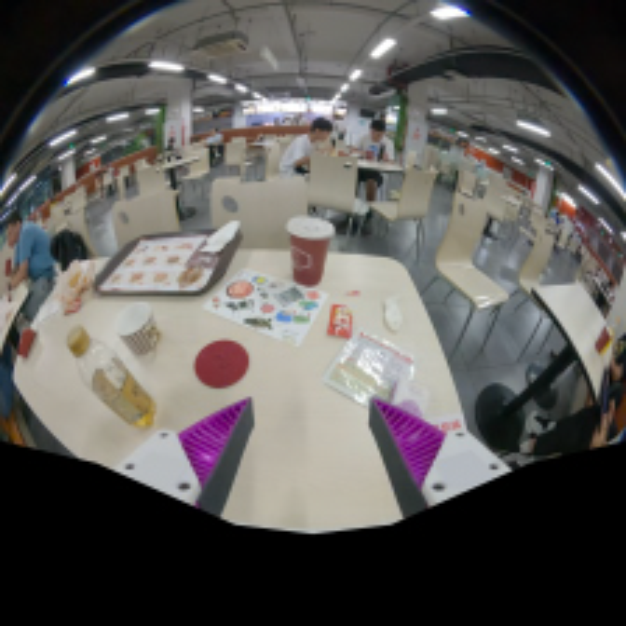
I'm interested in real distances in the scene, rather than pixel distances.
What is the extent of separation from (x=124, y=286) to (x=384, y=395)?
0.623m

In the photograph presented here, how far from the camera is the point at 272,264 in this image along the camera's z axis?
560 mm

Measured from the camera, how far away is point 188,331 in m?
0.397

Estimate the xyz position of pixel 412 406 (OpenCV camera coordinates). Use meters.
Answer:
(0.133, 0.129, 0.296)

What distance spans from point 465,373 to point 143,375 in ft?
5.014

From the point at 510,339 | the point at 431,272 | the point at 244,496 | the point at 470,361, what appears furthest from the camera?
the point at 431,272

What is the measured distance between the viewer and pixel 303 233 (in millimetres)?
426

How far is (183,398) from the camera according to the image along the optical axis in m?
0.305

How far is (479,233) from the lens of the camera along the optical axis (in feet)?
3.837

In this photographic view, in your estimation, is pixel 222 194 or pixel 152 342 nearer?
pixel 152 342

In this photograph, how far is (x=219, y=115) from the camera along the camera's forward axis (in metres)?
4.944

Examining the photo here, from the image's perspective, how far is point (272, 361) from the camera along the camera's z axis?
0.368 meters

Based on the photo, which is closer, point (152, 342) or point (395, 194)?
point (152, 342)

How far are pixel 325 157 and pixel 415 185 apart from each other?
676 mm

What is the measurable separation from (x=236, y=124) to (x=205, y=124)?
0.967 metres

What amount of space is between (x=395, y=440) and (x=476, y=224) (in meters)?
1.486

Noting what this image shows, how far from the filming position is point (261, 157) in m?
4.323

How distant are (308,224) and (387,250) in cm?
197.7

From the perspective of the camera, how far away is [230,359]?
1.182 feet

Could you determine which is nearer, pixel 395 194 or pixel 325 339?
pixel 325 339

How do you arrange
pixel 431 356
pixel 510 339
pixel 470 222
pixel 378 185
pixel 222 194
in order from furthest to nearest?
pixel 378 185
pixel 510 339
pixel 470 222
pixel 222 194
pixel 431 356

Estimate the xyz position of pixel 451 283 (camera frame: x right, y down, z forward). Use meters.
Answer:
(0.720, -0.148, 1.137)

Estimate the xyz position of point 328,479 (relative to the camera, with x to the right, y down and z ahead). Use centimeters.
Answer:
(1.7, 20.2, 24.4)
